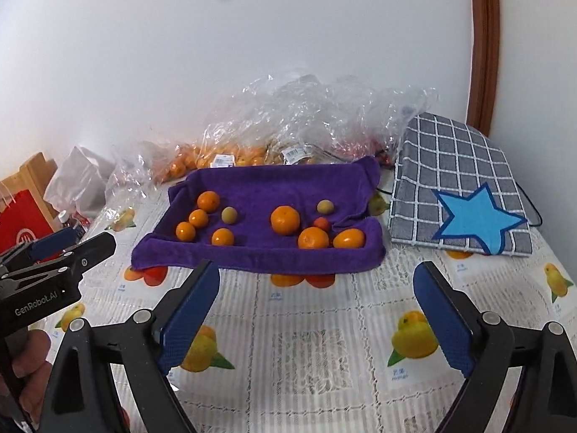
Q1. Could you tell me the width of the large orange @ (284, 220)?
A1. 4.3 cm

Q2. Estimate depth: the large orange @ (284, 220).
A2. 36.3 cm

